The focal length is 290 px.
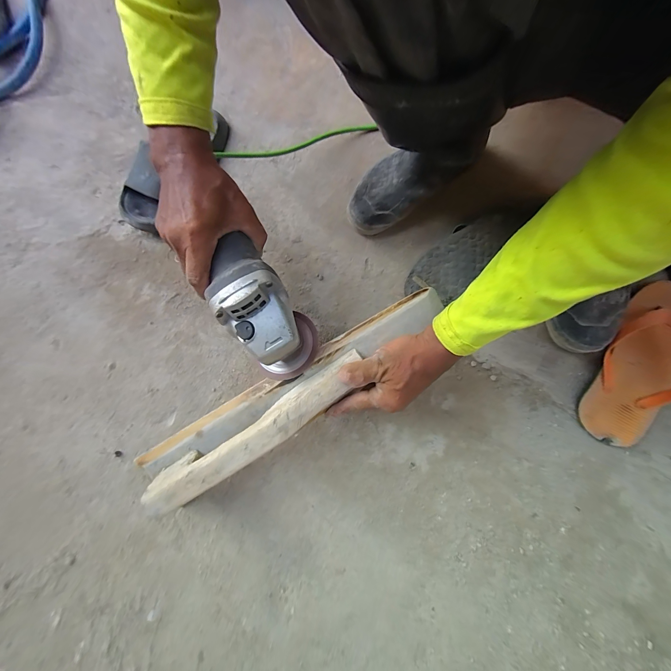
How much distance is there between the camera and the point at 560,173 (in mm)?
441

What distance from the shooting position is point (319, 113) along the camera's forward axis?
51.7 cm

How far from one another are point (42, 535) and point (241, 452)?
292 mm

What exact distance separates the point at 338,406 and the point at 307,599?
0.22 metres

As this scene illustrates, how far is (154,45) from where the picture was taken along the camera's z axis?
0.24m

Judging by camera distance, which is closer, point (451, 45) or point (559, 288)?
point (451, 45)

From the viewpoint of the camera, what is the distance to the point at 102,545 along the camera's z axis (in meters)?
0.34

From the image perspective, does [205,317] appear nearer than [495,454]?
No

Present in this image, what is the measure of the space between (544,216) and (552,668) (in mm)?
459

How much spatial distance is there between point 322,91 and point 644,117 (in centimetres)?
50.5

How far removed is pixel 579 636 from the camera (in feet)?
1.03

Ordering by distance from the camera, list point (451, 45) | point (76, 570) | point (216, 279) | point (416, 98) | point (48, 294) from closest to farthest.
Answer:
point (451, 45) < point (416, 98) < point (216, 279) < point (76, 570) < point (48, 294)

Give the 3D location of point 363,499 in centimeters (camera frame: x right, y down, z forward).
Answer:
(3.5, 20.5, 35.7)

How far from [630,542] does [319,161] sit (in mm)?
696

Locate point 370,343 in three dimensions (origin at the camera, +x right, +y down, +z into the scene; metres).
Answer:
(0.040, 0.009, 0.323)

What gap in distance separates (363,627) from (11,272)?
2.333ft

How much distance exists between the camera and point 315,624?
0.32m

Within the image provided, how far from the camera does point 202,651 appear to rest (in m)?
0.31

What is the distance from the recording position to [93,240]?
0.48m

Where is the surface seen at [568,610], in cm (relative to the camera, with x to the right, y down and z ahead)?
(26.2, 30.9, 32.1)

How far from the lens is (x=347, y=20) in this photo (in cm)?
15.5

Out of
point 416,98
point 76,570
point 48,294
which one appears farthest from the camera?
point 48,294

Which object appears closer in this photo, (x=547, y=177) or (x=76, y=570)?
(x=76, y=570)
